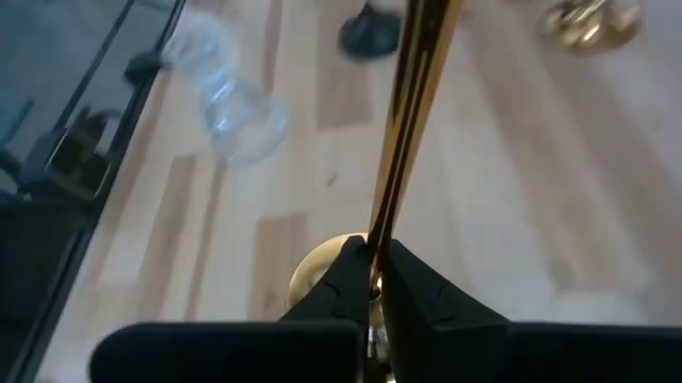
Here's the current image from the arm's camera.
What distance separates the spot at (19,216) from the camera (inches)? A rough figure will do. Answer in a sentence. The spot at (19,216) has a depth from the camera of 12 inches.
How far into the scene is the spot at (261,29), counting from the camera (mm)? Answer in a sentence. Along the camera's viewing axis, the spot at (261,29) is 379 millimeters out.
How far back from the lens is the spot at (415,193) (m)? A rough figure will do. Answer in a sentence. In this image, the depth of the spot at (415,193) is roughly 0.23 meters.
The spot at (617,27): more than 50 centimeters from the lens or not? No
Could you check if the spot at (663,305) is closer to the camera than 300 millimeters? Yes
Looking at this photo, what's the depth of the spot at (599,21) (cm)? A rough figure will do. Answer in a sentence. The camera sees the spot at (599,21) at a depth of 26 centimeters.
